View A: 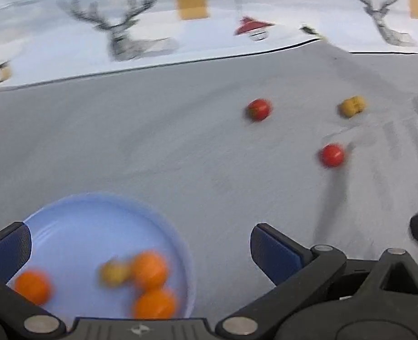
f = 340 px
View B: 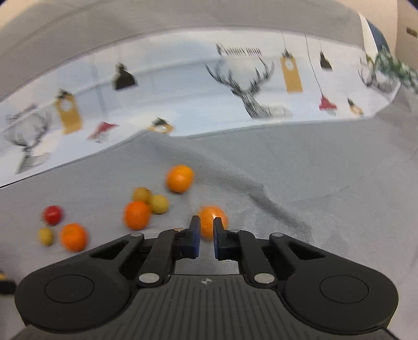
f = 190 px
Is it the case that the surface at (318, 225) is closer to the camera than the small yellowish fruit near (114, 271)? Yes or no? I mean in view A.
no
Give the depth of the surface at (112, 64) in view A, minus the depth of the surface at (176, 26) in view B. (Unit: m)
0.170 m
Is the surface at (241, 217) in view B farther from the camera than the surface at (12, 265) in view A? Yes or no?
yes
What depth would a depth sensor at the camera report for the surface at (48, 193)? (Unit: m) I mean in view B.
0.261 m
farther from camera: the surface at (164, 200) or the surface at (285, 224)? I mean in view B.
the surface at (164, 200)
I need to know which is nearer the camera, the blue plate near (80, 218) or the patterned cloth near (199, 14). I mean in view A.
the blue plate
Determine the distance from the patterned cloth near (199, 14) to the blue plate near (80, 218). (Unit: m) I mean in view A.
0.460 m
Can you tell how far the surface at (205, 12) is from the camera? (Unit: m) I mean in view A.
0.608 m
